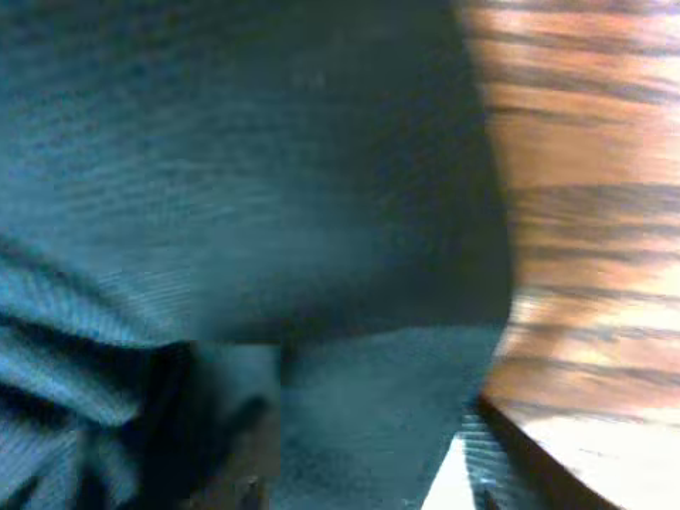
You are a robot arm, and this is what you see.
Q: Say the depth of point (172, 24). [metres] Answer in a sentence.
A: The distance between the lens and point (172, 24) is 0.059 m.
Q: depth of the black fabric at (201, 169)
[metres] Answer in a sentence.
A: The distance between the lens and the black fabric at (201, 169) is 0.068 m.
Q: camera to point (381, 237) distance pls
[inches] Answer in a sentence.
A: The distance between the lens and point (381, 237) is 2.9 in.
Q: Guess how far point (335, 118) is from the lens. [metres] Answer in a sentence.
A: Point (335, 118) sits 0.065 m from the camera.
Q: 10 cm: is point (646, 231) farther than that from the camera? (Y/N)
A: N
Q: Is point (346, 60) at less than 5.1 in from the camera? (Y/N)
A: Y
